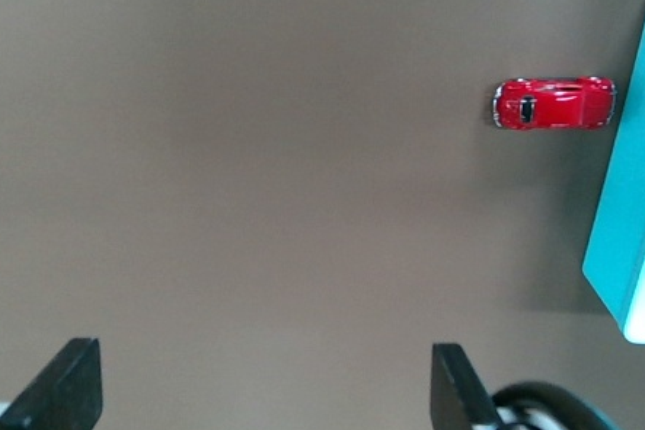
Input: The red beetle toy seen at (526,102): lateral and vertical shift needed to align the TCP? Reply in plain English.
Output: It needs 21.1 cm right and 6.0 cm up.
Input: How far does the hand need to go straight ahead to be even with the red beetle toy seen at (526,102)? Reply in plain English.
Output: 35.2 cm from the fingertips.
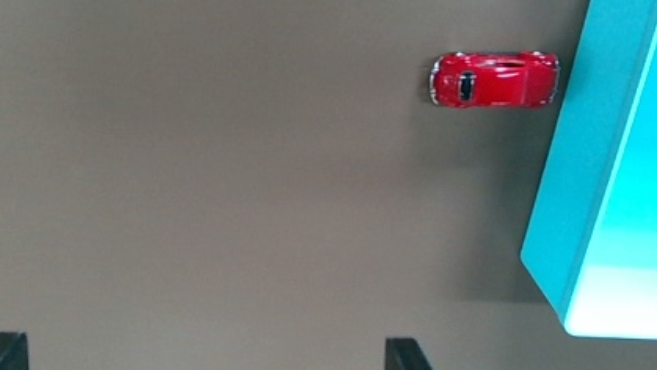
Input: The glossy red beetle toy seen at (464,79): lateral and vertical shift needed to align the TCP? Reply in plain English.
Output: It needs 19.2 cm right and 6.0 cm up.
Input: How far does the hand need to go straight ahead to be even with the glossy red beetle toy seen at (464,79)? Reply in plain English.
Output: 35.0 cm from the fingertips.
